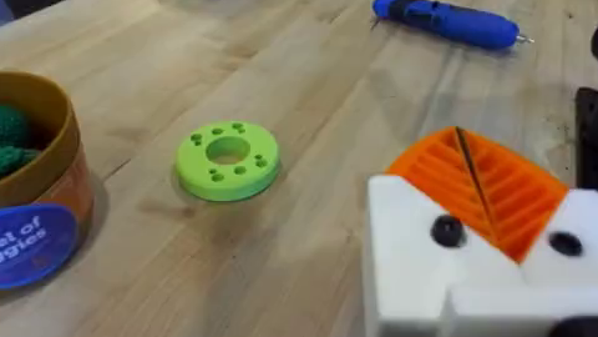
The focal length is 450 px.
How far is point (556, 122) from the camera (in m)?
0.498
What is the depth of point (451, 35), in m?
0.625
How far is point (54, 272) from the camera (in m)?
0.311
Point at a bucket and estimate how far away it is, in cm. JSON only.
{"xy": [21, 220], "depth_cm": 25.8}
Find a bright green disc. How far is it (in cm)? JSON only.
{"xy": [227, 157], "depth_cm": 40.9}
